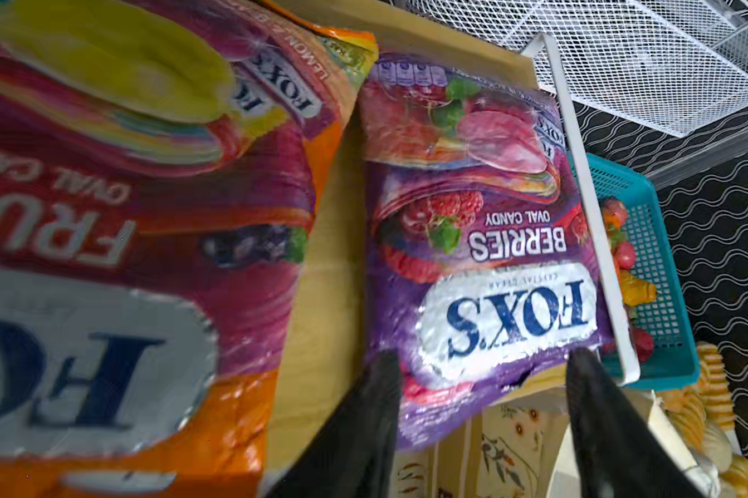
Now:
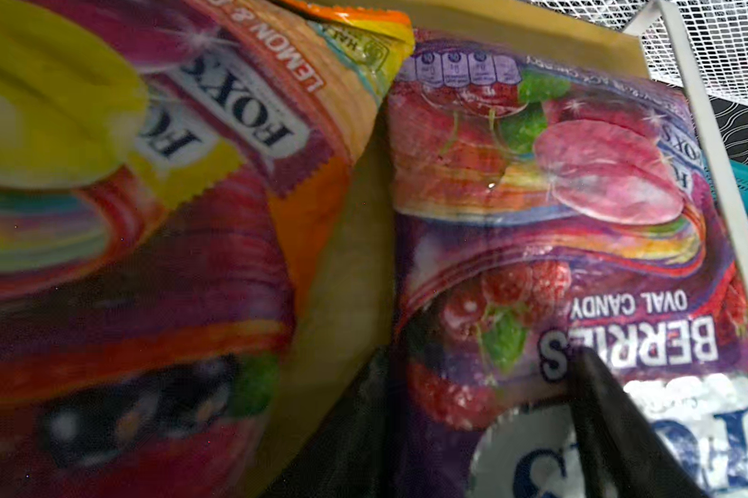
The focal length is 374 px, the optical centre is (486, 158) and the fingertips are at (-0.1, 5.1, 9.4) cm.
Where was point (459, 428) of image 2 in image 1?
[415, 281]
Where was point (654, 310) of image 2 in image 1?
[532, 221]
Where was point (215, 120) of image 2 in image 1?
[271, 92]
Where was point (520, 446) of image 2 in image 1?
[453, 295]
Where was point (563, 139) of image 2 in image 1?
[474, 123]
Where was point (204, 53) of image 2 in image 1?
[261, 52]
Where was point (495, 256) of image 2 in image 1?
[435, 187]
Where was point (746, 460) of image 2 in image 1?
[581, 309]
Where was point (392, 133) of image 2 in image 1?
[366, 113]
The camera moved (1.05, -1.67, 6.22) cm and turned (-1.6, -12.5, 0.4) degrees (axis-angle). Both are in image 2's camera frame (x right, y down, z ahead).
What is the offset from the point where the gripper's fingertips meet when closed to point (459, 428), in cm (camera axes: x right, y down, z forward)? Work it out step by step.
Match in image 1: (415, 281)
Lens distortion: small
Without the rotation = (415, 281) rotated by (1.6, 12.5, -0.4) degrees = (498, 268)
Parallax in y = 268 - 428 = -160 px
Pixels from centre = 268 - 158 = 110 px
Depth = (focal length * move down - pixels from centre * move ahead) / parallax = (374 * (-1.67) - 110 * 6.22) / (-160) = (-624.58 - 684.2) / (-160) = -1308.78 / (-160) = 8.2 cm
Right of the camera: about -0.6 cm
Down from the camera: about 5.5 cm
Offset = (right, down, depth) - fingertips = (-0.6, 5.5, 8.2) - (-0.1, 5.1, 9.4) = (-0.5, 0.4, -1.2) cm
Between the fingers? yes
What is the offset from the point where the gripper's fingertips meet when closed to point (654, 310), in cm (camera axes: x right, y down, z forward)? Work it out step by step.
Match in image 1: (532, 221)
Lens distortion: small
Without the rotation = (532, 221) rotated by (1.6, 12.5, -0.4) degrees = (619, 213)
Parallax in y = 213 - 310 = -97 px
Pixels from centre = 213 - 158 = 55 px
Depth = (focal length * move down - pixels from centre * move ahead) / parallax = (374 * (-1.67) - 55 * 6.22) / (-97) = (-624.58 - 342.1) / (-97) = -966.68 / (-97) = 10.0 cm
Right of the camera: about 4.5 cm
Down from the camera: about 3.8 cm
Offset = (right, down, depth) - fingertips = (4.5, 3.8, 10.0) - (-0.1, 5.1, 9.4) = (4.6, -1.3, 0.6) cm
Between the fingers? maybe
